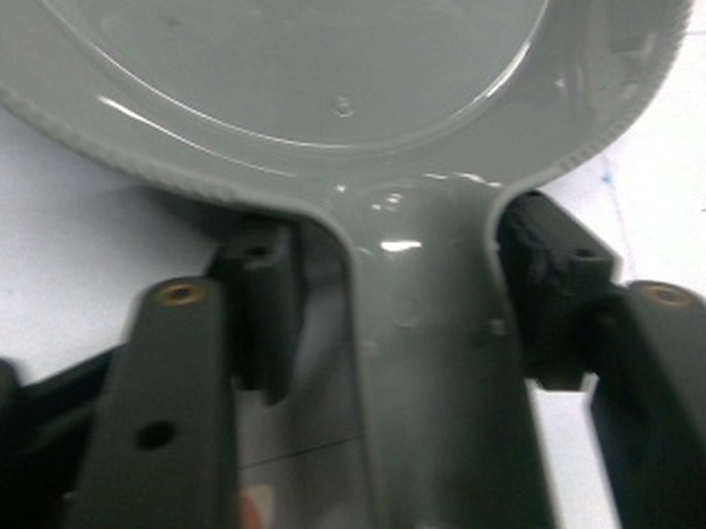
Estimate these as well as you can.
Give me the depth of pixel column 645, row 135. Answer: 5.4 inches
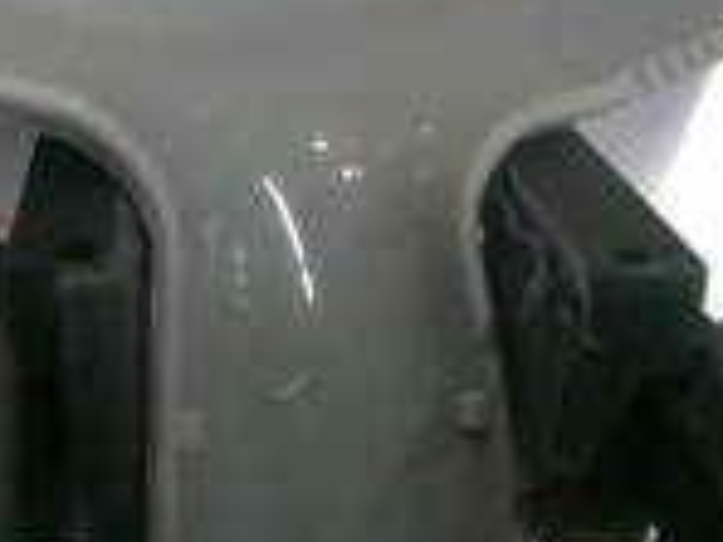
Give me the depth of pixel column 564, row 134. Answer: 3.9 inches
